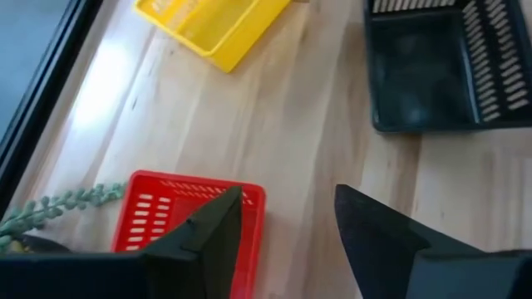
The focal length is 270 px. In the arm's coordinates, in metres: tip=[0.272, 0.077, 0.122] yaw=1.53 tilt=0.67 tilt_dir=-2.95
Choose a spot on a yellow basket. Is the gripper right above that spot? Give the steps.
Yellow basket: pixel (219, 26)
Going straight down, the gripper lands at: (309, 219)
Gap right in the picture ≈ -0.093 m
Gap up in the picture ≈ 0.221 m
Picture right, in the arm's axes = (cos(yaw), sin(yaw)) = (cos(1.53), sin(1.53)) = (0.041, 0.999)
Picture up, in the arm's axes = (-sin(yaw), cos(yaw)) = (-0.999, 0.041)
Move = gap right * picture right + gap up * picture up = -0.093 * (0.041, 0.999) + 0.221 * (-0.999, 0.041) = (-0.225, -0.084) m
Target = tip + move = (0.272, 0.077) + (-0.225, -0.084) = (0.047, -0.007) m
Distance to move = sqrt((-0.225)^2 + (-0.084)^2) = 0.240 m
Lined up (within 0.02 m)? 0.240 >= 0.02, so no
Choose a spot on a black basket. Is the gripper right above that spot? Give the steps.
Black basket: pixel (450, 50)
Going straight down, the gripper lands at: (309, 219)
Gap right in the picture ≈ 0.144 m
Gap up in the picture ≈ 0.157 m
Picture right, in the arm's axes = (cos(yaw), sin(yaw)) = (cos(1.53), sin(1.53)) = (0.041, 0.999)
Picture up, in the arm's axes = (-sin(yaw), cos(yaw)) = (-0.999, 0.041)
Move = gap right * picture right + gap up * picture up = 0.144 * (0.041, 0.999) + 0.157 * (-0.999, 0.041) = (-0.151, 0.150) m
Target = tip + move = (0.272, 0.077) + (-0.151, 0.150) = (0.121, 0.227) m
Distance to move = sqrt((-0.151)^2 + 0.150^2) = 0.213 m
Lined up (within 0.02 m)? 0.213 >= 0.02, so no
